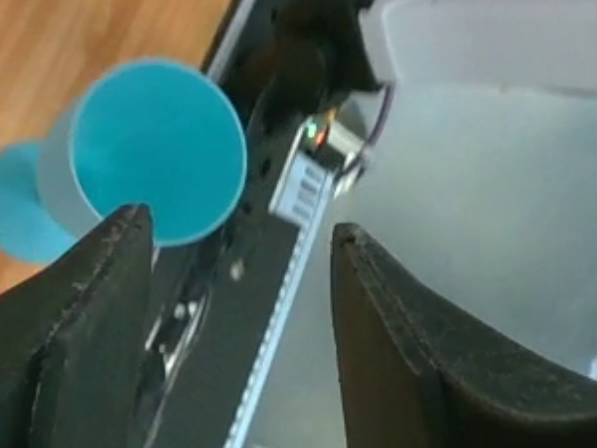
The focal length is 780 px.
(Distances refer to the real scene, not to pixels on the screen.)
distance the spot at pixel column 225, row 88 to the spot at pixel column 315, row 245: 0.135 m.
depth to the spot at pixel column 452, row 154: 0.689 m.
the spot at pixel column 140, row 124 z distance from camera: 0.381 m.
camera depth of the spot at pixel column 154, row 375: 0.495 m.
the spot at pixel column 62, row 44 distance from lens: 0.481 m.
